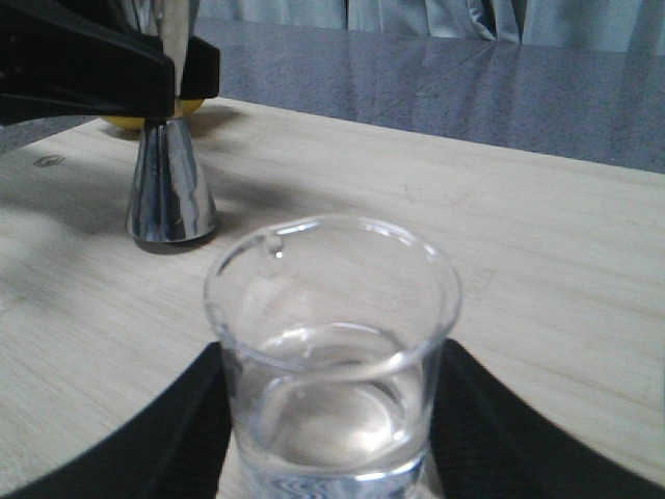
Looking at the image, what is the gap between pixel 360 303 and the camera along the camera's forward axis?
0.147m

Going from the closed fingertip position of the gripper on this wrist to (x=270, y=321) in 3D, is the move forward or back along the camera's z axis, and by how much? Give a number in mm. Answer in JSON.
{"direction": "forward", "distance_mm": 21}

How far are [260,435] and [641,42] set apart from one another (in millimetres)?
576

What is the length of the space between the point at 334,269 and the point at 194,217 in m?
0.107

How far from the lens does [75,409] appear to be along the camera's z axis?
151 mm

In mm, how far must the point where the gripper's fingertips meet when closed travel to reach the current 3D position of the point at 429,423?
23

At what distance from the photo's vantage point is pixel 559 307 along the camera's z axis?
17.7cm

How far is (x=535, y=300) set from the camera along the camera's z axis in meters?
0.180

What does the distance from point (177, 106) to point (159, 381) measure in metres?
0.107

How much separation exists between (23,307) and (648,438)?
209 mm

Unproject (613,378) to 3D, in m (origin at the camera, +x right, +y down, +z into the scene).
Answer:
(0.081, 0.041, 0.150)

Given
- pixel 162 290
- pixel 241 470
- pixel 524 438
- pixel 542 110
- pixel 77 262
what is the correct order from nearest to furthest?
1. pixel 524 438
2. pixel 241 470
3. pixel 162 290
4. pixel 77 262
5. pixel 542 110

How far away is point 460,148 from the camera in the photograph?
296 mm

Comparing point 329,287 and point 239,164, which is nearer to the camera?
point 329,287

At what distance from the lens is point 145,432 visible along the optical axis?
0.255 feet

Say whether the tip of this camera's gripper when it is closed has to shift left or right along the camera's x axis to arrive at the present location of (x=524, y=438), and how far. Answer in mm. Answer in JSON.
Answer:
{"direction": "right", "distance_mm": 27}

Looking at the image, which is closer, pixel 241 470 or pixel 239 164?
pixel 241 470

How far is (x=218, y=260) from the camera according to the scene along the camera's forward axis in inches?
5.18

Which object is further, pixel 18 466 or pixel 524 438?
pixel 18 466

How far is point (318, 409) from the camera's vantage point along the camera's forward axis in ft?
0.443

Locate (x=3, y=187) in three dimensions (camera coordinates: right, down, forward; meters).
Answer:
(-0.184, -0.028, 0.284)

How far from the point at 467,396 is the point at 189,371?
2.03 inches

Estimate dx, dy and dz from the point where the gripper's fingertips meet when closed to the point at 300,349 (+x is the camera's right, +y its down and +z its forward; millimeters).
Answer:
(-11, 0, 29)

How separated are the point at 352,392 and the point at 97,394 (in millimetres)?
79

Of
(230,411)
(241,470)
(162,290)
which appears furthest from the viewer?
(162,290)

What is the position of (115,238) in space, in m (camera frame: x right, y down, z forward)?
(-0.100, 0.000, 0.232)

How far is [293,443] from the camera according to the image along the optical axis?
13.0cm
